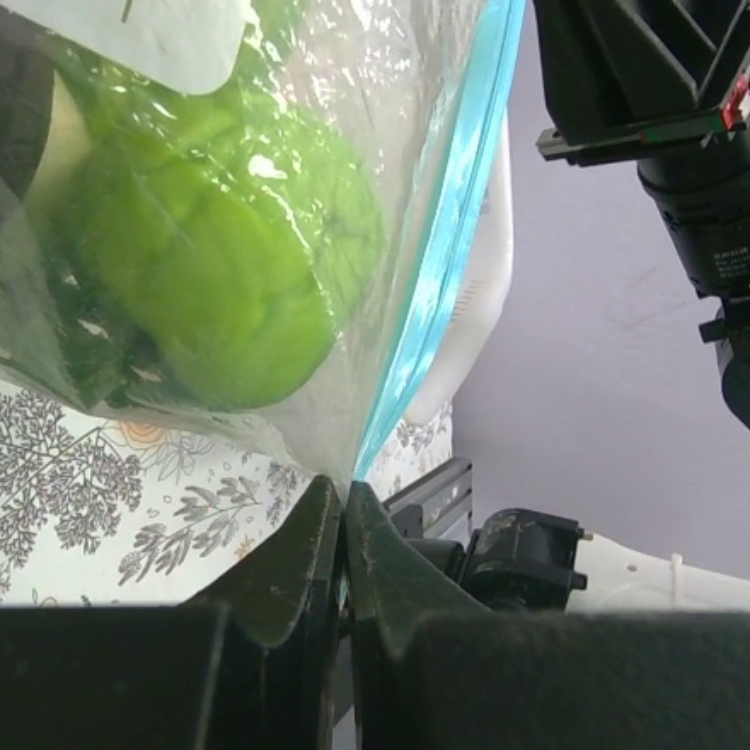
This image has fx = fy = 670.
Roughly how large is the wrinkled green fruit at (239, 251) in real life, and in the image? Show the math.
Real span ≈ 5.5 cm
Opposite edges: (69, 202), (366, 288)
Span in pixels = √((366 - 69)² + (288 - 202)²) = 309 px
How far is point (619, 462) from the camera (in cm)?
71.6
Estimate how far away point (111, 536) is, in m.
0.262
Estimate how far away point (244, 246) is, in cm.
11.1
